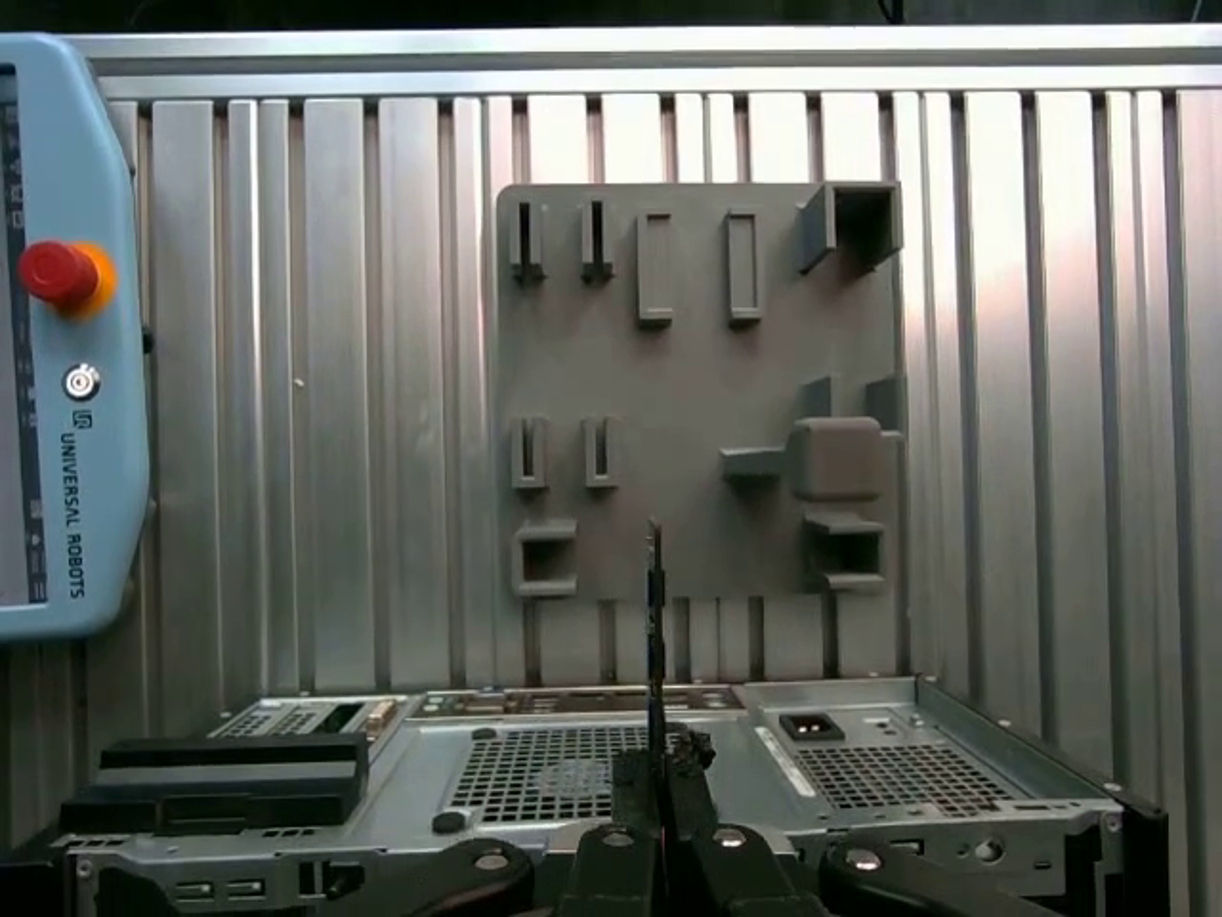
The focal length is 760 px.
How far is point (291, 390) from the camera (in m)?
0.40
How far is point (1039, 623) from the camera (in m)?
0.41
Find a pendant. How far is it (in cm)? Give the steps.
Pixel: (58, 383)
Endpoints: (74, 48), (74, 637)
Apparent span = 637 − 48 = 589 px
Actual span ≈ 28.5 cm
Distance = focal length × actual span / apparent span = 760 × 28.5 / 589 = 36.8 cm
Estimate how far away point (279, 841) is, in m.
0.23
